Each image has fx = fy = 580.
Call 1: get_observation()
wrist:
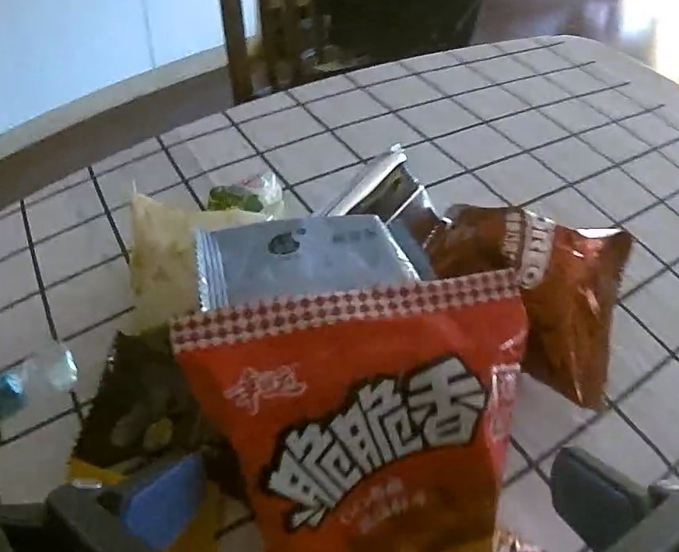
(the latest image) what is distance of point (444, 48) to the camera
108.1 centimetres.
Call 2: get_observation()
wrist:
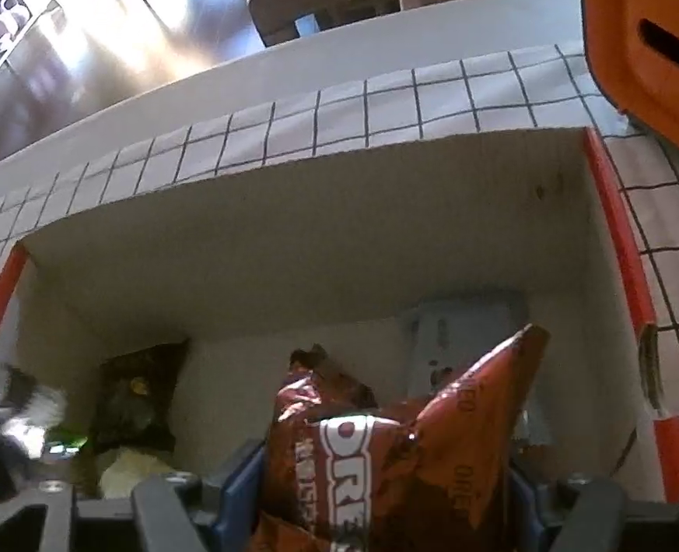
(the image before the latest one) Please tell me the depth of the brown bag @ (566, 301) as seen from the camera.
20.3 centimetres.
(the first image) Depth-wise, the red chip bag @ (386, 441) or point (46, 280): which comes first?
The red chip bag @ (386, 441).
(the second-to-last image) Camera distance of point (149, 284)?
23.4 centimetres.
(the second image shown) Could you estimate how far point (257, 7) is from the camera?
63.9 centimetres.
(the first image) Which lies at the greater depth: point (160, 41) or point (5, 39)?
Point (160, 41).
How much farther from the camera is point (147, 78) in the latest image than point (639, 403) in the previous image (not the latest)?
224.0 centimetres.
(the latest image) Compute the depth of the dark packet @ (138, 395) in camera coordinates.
28.5 centimetres.
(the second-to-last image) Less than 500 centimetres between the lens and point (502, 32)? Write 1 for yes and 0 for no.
1
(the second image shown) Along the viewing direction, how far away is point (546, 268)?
25.6 centimetres.
